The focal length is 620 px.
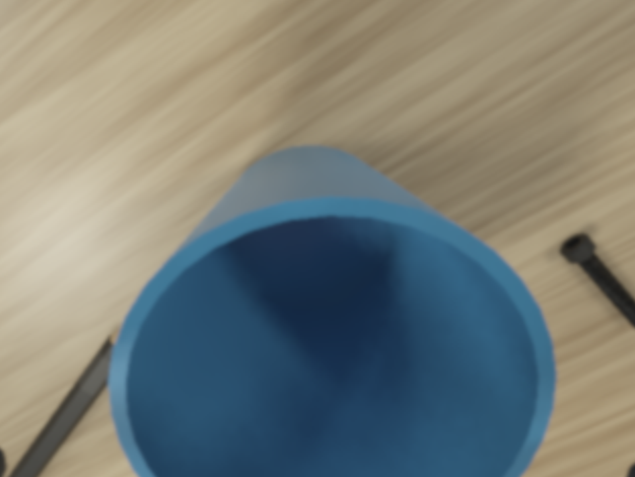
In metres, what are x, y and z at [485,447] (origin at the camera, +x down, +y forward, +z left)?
(0.042, 0.124, -0.033)

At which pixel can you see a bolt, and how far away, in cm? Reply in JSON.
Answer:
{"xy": [603, 279], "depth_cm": 19.9}

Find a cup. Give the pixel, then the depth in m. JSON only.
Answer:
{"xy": [331, 370], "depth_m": 0.173}

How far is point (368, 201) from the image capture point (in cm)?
9.6

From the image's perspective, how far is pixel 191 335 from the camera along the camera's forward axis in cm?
14.8

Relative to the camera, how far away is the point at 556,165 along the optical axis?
7.62 inches

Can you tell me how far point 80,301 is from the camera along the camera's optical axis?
7.85 inches

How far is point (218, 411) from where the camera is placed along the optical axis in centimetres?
14.4

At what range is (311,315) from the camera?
0.649 ft

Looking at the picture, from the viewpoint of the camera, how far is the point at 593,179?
196 mm

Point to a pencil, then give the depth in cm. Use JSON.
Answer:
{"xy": [43, 447], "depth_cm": 20.8}

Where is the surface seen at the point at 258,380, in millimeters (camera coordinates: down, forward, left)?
(39, 164, 16)

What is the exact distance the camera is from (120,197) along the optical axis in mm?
188
